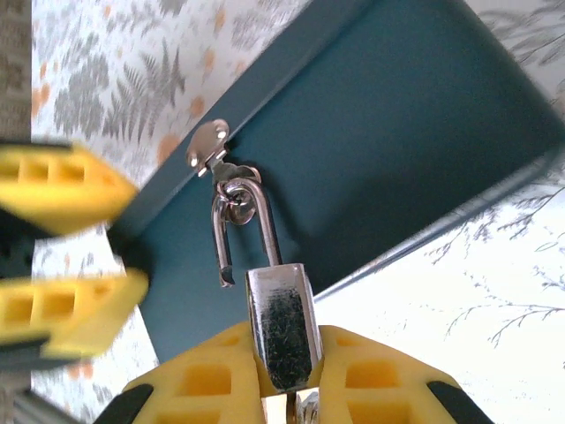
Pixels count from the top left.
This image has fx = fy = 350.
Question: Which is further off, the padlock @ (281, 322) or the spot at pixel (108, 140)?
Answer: the spot at pixel (108, 140)

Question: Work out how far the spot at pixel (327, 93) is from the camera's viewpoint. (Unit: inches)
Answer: about 3.9 inches

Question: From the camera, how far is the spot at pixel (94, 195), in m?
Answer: about 0.148 metres

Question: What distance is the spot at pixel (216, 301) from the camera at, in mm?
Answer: about 126 millimetres

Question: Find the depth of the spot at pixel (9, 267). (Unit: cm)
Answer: about 16.7 centimetres

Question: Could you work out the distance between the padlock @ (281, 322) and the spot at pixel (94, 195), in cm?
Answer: about 11.5 centimetres

